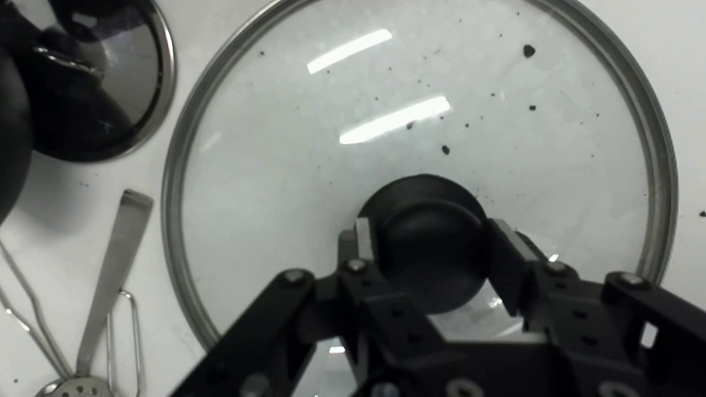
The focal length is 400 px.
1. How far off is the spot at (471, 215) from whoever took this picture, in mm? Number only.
160
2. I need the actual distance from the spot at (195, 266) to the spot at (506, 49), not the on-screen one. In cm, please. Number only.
19.9
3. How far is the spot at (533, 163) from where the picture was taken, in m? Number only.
0.211
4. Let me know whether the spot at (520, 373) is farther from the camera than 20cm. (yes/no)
No.
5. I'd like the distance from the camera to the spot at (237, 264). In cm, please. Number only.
22.3
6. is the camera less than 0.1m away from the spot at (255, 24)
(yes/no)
No.
